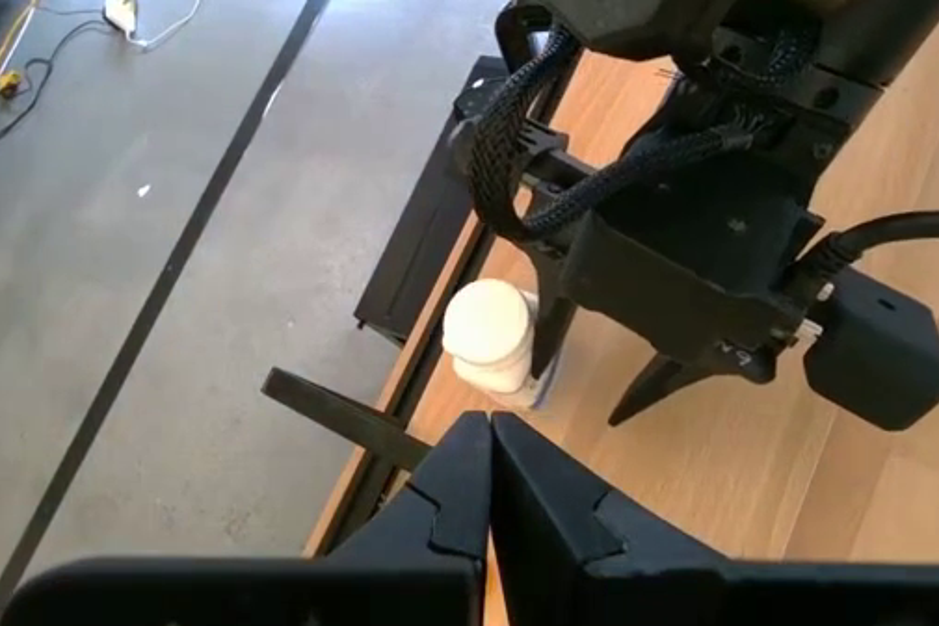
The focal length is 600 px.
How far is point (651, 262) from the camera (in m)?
0.168
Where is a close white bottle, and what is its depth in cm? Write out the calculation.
Pixel: (489, 318)
Endpoints: (443, 343), (530, 343)
Apparent size = 530 - 443 = 87 px
True size ~ 3.7 cm
Depth = focal length * true size / apparent size = 600 * 3.7 / 87 = 25.5 cm
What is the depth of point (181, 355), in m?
1.531
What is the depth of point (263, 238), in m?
1.546
